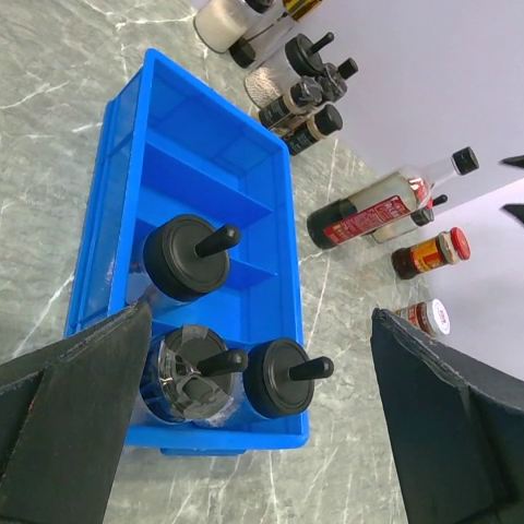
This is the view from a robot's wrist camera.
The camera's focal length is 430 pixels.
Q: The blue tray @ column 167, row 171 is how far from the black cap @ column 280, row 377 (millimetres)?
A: 233 mm
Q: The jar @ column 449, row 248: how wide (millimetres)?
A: 54 mm
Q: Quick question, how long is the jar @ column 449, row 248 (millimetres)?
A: 146 mm
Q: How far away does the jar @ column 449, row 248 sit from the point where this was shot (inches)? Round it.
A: 31 in
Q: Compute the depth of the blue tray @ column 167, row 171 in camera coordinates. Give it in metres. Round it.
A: 0.43 m
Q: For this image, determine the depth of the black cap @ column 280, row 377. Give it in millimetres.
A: 335 mm
